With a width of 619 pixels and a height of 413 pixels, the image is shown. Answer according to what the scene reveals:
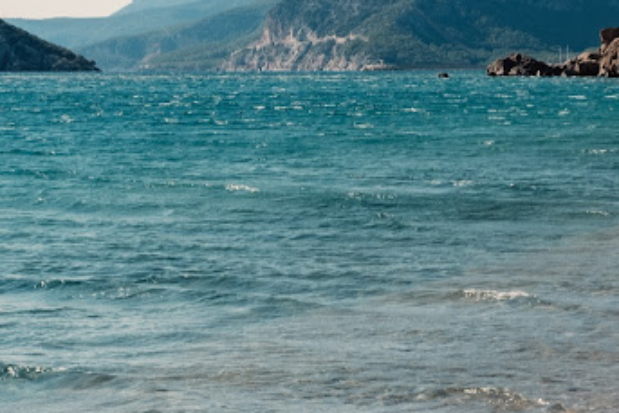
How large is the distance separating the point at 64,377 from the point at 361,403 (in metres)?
3.51

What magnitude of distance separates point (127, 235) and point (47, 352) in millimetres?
9998

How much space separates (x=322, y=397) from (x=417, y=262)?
8619 millimetres

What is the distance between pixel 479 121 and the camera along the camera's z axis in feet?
216

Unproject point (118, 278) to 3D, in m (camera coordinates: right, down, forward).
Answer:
(-3.23, 1.22, 19.13)

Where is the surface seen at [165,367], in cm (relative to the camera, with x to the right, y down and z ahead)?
(-172, 192, 1357)

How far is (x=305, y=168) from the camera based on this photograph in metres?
39.5

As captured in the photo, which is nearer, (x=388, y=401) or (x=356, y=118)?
(x=388, y=401)

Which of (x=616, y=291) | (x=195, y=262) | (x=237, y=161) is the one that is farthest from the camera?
(x=237, y=161)

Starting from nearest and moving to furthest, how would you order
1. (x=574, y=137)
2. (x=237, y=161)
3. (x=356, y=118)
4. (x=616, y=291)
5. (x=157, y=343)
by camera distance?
(x=157, y=343) → (x=616, y=291) → (x=237, y=161) → (x=574, y=137) → (x=356, y=118)

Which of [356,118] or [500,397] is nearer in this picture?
[500,397]

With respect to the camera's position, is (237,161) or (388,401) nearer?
(388,401)

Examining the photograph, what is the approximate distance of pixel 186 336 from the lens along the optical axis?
15.1m

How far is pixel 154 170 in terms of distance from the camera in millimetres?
39076

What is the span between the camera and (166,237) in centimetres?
2373

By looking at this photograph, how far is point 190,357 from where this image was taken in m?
14.0

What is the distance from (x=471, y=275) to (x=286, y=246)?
4.68 m

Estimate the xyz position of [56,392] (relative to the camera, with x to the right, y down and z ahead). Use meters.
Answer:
(-2.78, 2.04, 12.49)

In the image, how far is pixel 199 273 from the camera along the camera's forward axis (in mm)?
19571

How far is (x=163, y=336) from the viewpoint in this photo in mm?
15122

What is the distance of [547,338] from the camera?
48.2 feet

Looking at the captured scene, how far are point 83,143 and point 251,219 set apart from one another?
93.4 feet

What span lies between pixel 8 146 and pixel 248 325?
1514 inches
